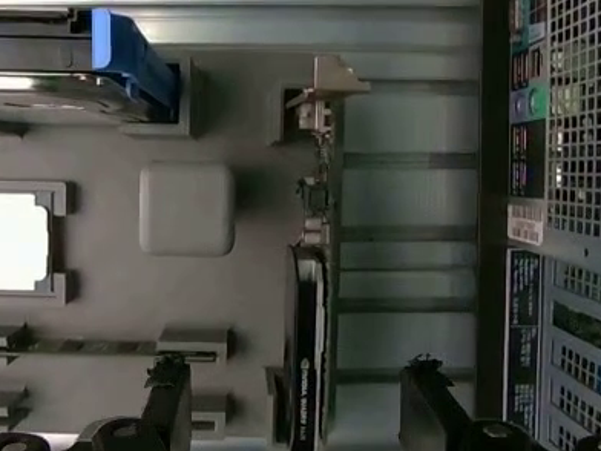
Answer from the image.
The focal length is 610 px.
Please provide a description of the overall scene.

The photo shows a grey fixture with recesses and slots that hold computer components, including a graphics card standing on edge and a drive with a blue piece at its end. A computer case with rear ports and perforated metal panels is visible along the right side. Two dark gripper fingers extend into view from the bottom edge.

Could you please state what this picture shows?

The picture shows computer components held in a grey fixture beside a computer case, with dark gripper fingers at the bottom of the view.

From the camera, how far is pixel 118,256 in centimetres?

The camera is 31.9 centimeters from pixel 118,256.

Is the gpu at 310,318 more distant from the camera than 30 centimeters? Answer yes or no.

no

